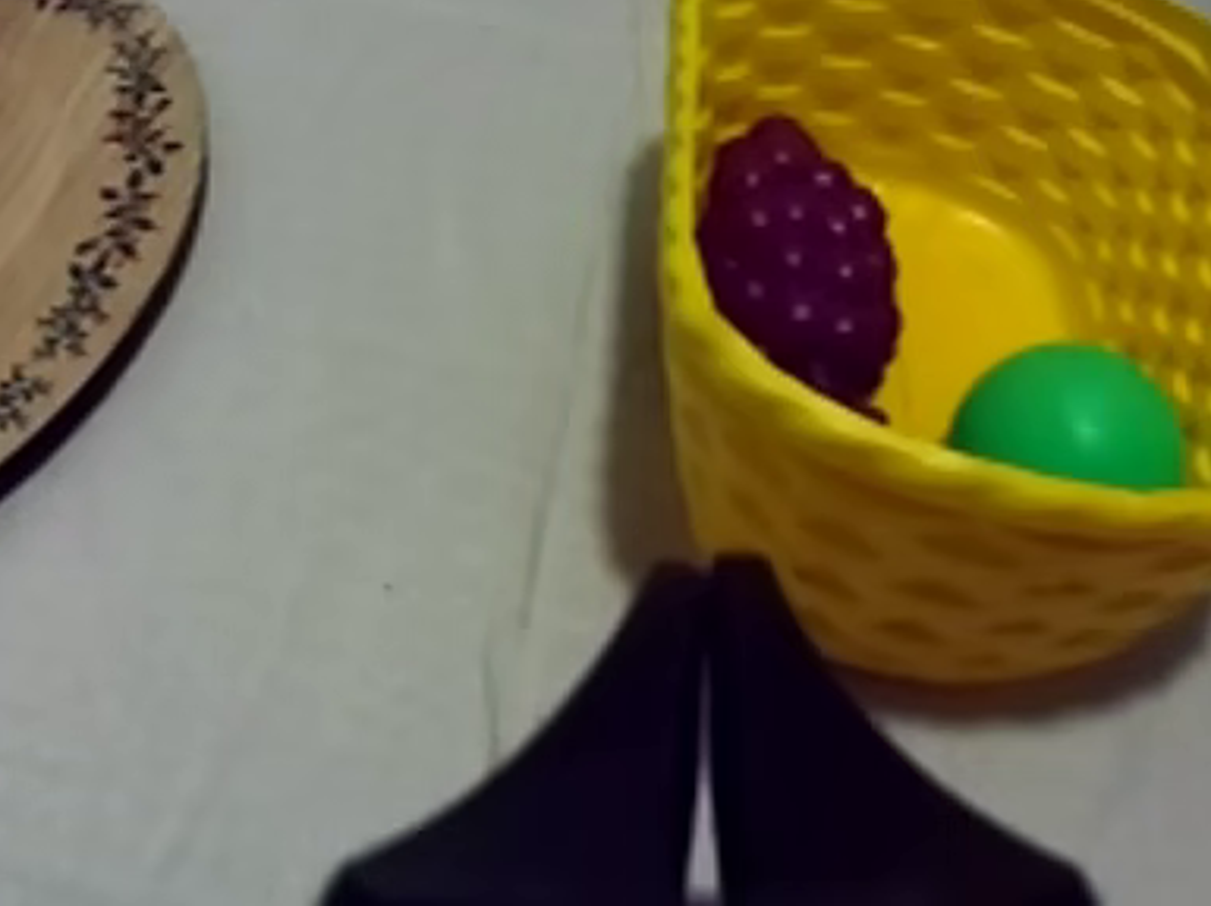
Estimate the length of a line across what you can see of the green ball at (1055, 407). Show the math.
Actual size ≈ 5.9 cm
Endpoints: (970, 393), (1184, 428)
Size in the image = √((1184 − 970)² + (428 − 393)²) = 217 px
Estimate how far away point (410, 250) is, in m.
0.358
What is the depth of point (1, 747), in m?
0.226
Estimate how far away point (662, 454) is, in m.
0.331
